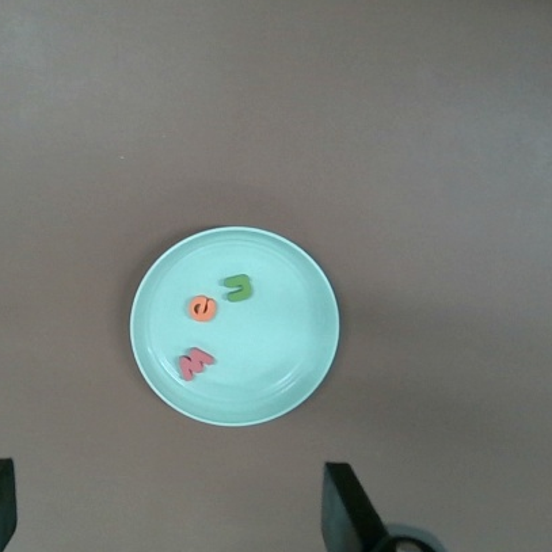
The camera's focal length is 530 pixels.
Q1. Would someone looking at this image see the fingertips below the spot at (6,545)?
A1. no

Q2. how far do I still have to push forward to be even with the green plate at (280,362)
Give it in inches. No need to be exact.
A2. 14

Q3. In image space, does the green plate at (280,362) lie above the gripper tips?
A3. yes

